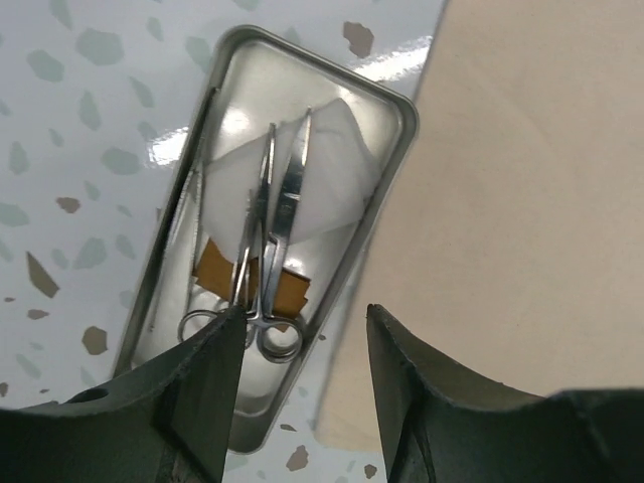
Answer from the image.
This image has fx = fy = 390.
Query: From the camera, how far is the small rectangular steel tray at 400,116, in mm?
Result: 187 millimeters
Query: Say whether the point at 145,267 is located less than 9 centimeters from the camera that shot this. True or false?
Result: false
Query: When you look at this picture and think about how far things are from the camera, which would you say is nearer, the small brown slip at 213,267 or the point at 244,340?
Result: the point at 244,340
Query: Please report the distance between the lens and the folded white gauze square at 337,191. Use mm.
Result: 195 millimeters
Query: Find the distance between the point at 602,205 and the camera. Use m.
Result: 0.202 meters
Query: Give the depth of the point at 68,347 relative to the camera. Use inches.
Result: 8.7 inches
